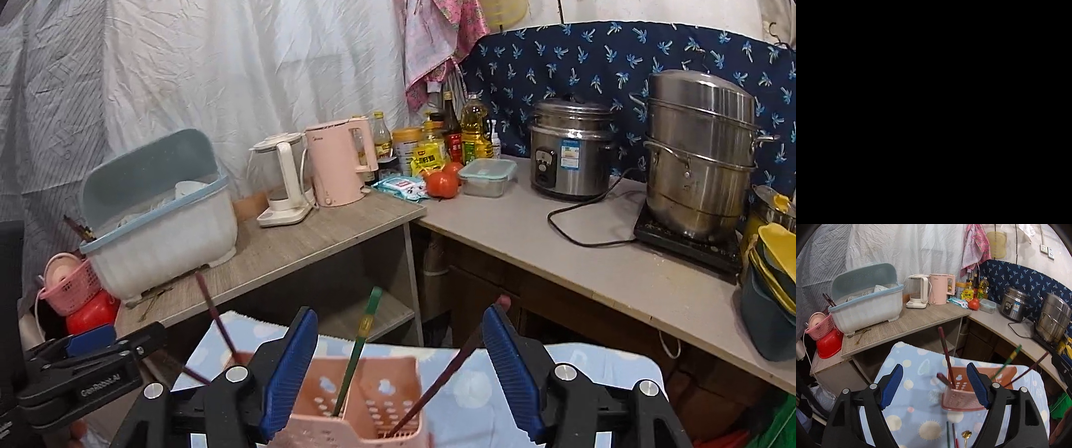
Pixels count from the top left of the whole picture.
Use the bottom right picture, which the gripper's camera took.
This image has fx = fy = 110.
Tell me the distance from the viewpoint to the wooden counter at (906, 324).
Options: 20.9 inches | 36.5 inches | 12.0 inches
20.9 inches
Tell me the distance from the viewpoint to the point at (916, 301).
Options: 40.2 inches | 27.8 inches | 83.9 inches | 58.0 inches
27.8 inches
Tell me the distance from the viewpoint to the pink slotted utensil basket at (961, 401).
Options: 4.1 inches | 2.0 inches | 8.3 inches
8.3 inches
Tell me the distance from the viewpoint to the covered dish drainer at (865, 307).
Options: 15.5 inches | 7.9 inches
15.5 inches
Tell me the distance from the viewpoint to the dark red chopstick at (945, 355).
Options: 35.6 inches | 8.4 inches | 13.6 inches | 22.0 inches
8.4 inches
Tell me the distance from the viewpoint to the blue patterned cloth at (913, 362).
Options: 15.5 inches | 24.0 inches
15.5 inches
